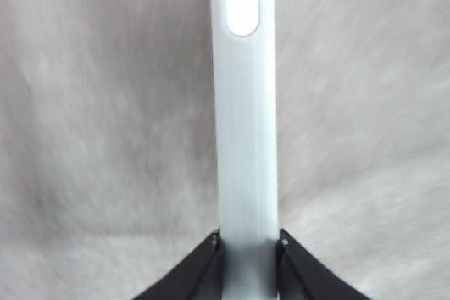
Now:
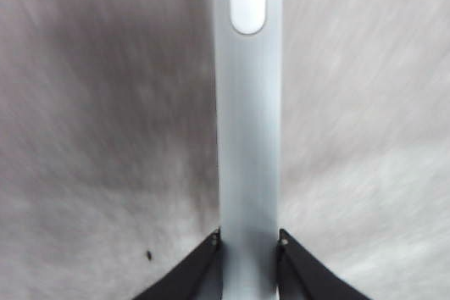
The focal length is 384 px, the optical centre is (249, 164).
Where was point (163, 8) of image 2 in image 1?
[148, 59]
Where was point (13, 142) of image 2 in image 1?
[23, 201]
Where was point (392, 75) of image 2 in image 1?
[379, 96]
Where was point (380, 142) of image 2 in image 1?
[370, 164]
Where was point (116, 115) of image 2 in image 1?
[113, 166]
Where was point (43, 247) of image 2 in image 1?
[57, 294]
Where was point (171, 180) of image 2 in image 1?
[168, 222]
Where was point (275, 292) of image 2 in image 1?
moved
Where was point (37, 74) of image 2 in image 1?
[39, 136]
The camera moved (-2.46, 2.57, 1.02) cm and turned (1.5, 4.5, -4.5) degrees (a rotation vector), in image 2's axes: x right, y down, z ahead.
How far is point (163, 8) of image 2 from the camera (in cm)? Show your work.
Match in image 1: (148, 59)
Lens distortion: small
Corrected for the turn = (148, 59) rotated by (-1.5, -4.5, 4.5) degrees = (124, 59)
Parallax in y = 59 - 8 = 51 px
Pixels from centre = 59 - 164 = -105 px
Depth = (focal length * move down - pixels from centre * move ahead) / parallax = (384 * 2.57 - (-105) * 1.02) / 51 = (986.88 - (-107.1)) / 51 = 1093.98 / 51 = 21.5 cm
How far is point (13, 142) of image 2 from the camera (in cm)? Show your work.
Match in image 1: (23, 201)
Lens distortion: small
Corrected for the turn = (23, 201) rotated by (-1.5, -4.5, 4.5) degrees = (-23, 193)
Parallax in y = 193 - 142 = 51 px
Pixels from centre = 193 - 164 = 29 px
Depth = (focal length * move down - pixels from centre * move ahead) / parallax = (384 * 2.57 - 29 * 1.02) / 51 = (986.88 - 29.58) / 51 = 957.3 / 51 = 18.8 cm
